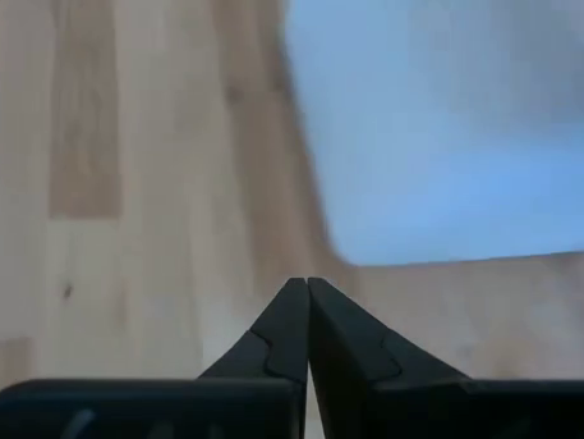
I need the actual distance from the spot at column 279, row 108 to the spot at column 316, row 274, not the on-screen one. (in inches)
5.8 inches
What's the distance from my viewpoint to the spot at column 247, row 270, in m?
0.283 meters
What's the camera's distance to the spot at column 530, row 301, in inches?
14.3 inches
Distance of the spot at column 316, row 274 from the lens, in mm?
301 millimeters
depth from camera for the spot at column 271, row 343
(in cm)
6.8 centimeters
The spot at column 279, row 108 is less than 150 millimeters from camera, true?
No
